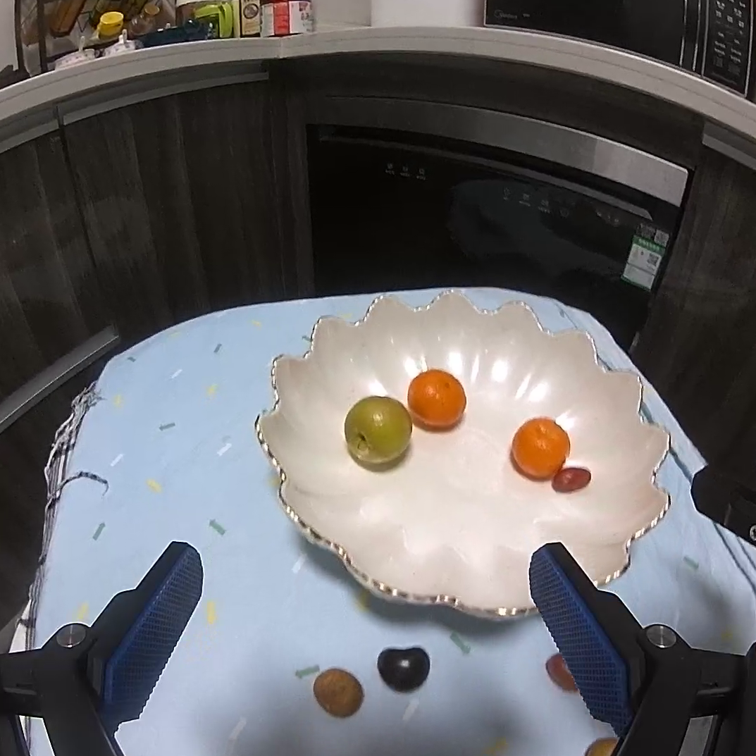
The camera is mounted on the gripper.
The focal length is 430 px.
What gripper opening do I need for the green fruit at column 378, row 433 in cm? Leave out the unit.
Answer:
4.7
closer one? the built-in black appliance / the small red fruit at column 571, row 479
Answer:
small red fruit
how far between the cloth at column 174, row 441 and the dark plum at column 403, row 668
(Unit: cm) Leave out the unit.
Answer:
25.1
I need the actual distance from the built-in black appliance at column 498, row 215 to the white scalloped bowl at column 616, row 399, not the on-screen one. (Unit: cm) Leave out the unit.
Answer:
35.5
Guess how far the green fruit at column 378, row 433 is from the lens. (Unit: cm) Leave out the unit.
Answer:
29.0
Measure how far the small red fruit at column 571, row 479 and the green fruit at column 378, row 433 are from each other. (Unit: cm) Leave out the unit.
Answer:
14.5
